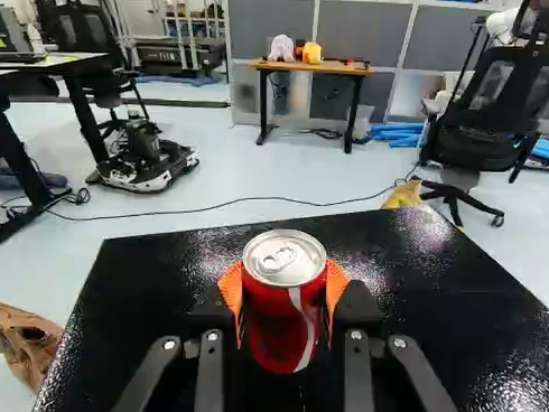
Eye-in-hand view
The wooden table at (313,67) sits 7 feet from the camera.
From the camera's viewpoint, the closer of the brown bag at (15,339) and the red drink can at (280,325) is the red drink can.
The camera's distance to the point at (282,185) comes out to 7 feet.
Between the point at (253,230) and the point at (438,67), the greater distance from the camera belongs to the point at (438,67).
